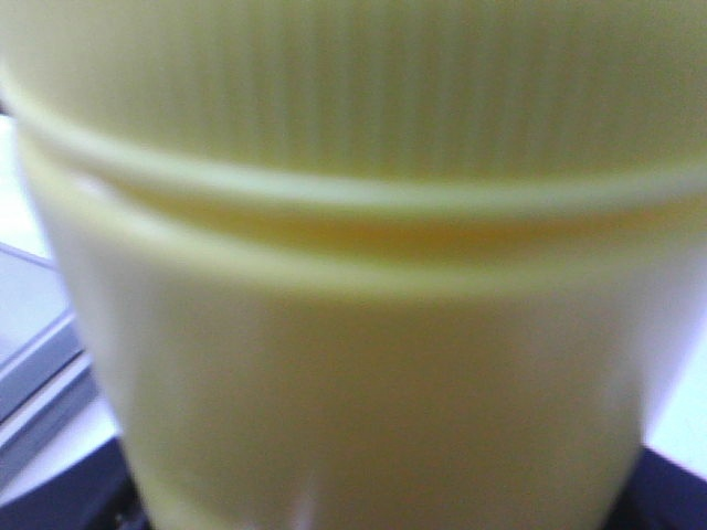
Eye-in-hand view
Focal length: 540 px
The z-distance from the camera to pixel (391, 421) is 7 centimeters.
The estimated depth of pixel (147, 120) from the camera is 25 centimeters.
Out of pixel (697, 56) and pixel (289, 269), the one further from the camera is pixel (697, 56).
